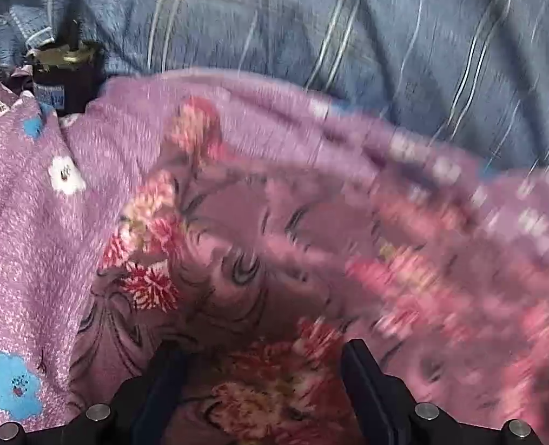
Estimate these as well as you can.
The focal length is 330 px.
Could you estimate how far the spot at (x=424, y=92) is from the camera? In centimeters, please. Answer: 24.5 cm or so.
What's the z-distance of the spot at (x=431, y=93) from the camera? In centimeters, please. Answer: Close to 24.5 cm.
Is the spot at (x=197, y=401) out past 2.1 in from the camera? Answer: Yes
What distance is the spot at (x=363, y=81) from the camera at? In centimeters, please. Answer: The spot at (x=363, y=81) sits about 23.9 cm away.
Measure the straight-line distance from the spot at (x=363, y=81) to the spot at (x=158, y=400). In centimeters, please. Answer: About 25.0 cm, straight-line.
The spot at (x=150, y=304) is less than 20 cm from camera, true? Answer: Yes
